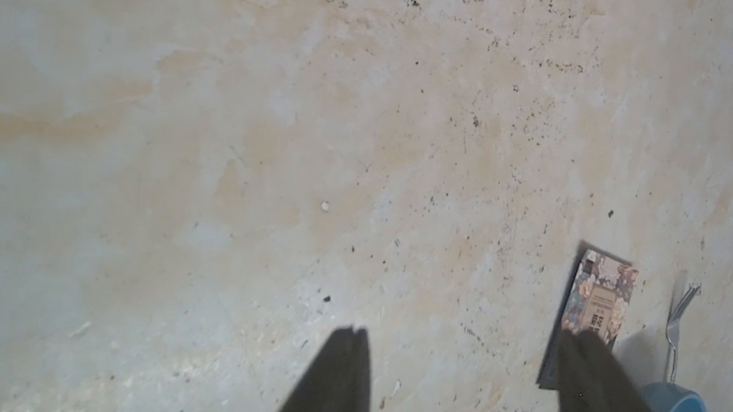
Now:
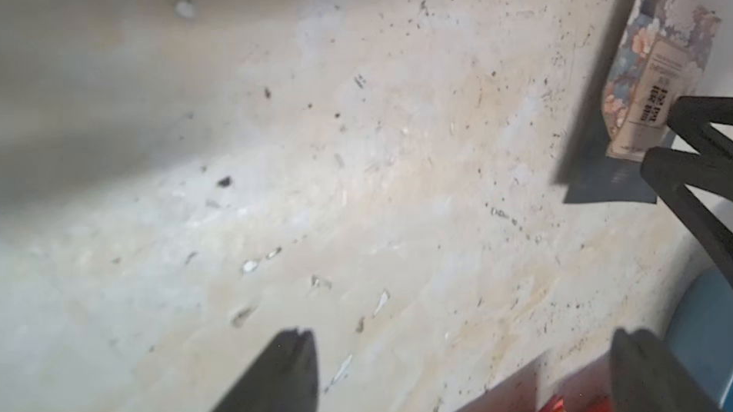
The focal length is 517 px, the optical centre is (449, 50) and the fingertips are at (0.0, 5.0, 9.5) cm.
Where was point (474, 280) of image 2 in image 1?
[452, 380]
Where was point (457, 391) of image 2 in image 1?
out of view
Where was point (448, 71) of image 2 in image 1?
[442, 236]
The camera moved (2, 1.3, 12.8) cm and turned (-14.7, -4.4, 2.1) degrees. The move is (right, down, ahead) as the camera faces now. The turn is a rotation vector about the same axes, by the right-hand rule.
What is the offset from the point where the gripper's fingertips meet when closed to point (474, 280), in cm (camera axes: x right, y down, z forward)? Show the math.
Match in image 1: (452, 380)
Lens distortion: small, but non-square pixels can throw off triangulation
Depth by eye ≈ 18.6 cm
Right of the camera ≈ 0.9 cm
Down from the camera ≈ 7.7 cm
From the fingertips = (right, down, depth) - fingertips = (0.9, 7.7, 18.6) - (0.0, 5.0, 9.5) = (0.9, 2.7, 9.1) cm
Is that point where the fingertips would close? no
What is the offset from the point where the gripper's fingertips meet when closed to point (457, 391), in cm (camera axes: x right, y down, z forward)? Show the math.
Match in image 1: out of view, so can't triangulate
Depth by eye ≈ 19.8 cm
Right of the camera ≈ 0.3 cm
Down from the camera ≈ 12.2 cm
From the fingertips = (right, down, depth) - fingertips = (0.3, 12.2, 19.8) - (0.0, 5.0, 9.5) = (0.3, 7.2, 10.3) cm
Is that point where the fingertips would close? no
